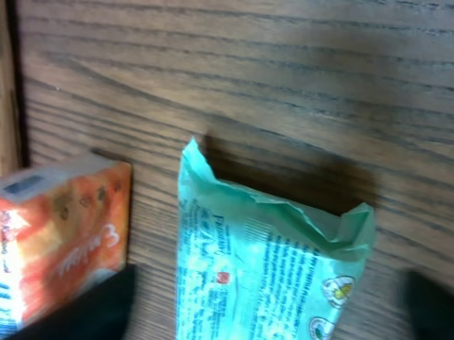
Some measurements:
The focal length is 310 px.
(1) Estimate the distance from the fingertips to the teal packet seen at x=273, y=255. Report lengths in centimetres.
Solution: approximately 1.0 cm
